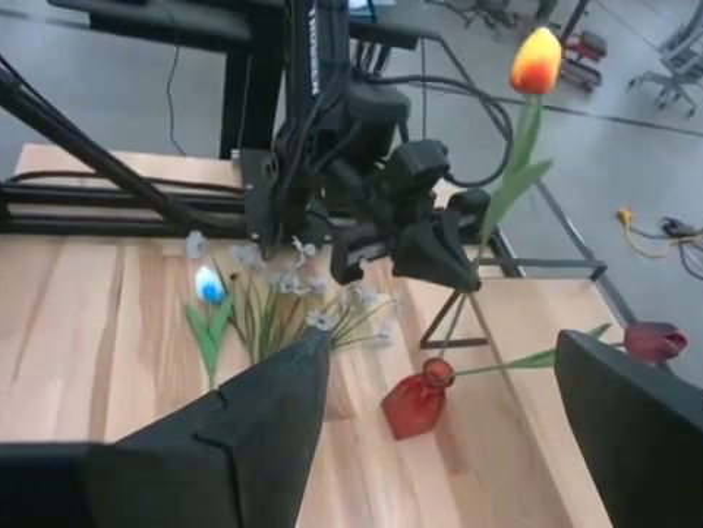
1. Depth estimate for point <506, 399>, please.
approx. 63.1 cm
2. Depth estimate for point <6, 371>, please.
approx. 51.5 cm
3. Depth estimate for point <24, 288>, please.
approx. 58.1 cm
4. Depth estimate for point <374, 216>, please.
approx. 45.3 cm
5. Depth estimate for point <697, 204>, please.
approx. 305.6 cm
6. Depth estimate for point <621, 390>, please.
approx. 7.6 cm
